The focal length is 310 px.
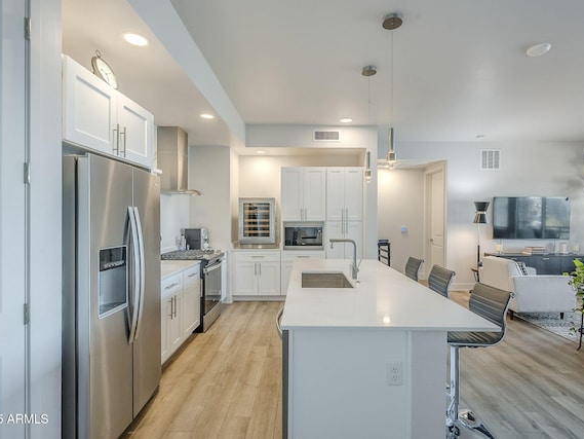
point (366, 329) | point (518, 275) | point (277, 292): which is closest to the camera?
point (366, 329)

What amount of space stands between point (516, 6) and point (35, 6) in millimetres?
2895

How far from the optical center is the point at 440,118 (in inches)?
188

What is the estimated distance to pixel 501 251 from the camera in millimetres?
5870

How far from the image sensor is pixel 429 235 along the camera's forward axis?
23.3 feet

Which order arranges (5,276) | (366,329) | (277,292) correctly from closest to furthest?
(5,276) < (366,329) < (277,292)

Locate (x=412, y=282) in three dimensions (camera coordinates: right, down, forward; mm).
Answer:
(1009, 524, 2590)

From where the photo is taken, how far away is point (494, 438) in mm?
1943

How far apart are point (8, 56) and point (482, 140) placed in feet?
22.6

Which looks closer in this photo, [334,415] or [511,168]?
[334,415]

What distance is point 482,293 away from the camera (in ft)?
6.98

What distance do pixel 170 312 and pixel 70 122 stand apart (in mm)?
1955

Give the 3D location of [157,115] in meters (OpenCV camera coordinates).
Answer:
(-1.57, -1.22, 3.75)

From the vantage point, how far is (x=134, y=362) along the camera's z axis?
2.08 meters

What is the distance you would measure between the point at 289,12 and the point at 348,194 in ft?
10.7

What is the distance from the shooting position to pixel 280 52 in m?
2.94

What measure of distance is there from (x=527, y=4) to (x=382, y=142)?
3969 mm

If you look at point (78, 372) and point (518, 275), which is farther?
point (518, 275)

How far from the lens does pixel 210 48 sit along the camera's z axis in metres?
2.89

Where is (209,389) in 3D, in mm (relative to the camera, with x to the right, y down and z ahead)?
(-674, 1400, 2622)

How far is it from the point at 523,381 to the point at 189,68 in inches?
156

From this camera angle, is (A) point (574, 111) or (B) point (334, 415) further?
(A) point (574, 111)

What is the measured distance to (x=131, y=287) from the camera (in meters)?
1.98
